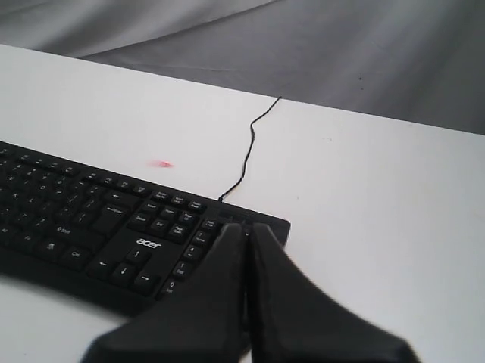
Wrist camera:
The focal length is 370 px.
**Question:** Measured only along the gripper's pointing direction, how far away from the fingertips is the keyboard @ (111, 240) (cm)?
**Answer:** Approximately 17.8 centimeters

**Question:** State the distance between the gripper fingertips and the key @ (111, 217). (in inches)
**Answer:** Approximately 9.9 inches

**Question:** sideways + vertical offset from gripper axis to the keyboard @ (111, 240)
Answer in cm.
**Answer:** Left: 11.0 centimeters / down: 9.7 centimeters

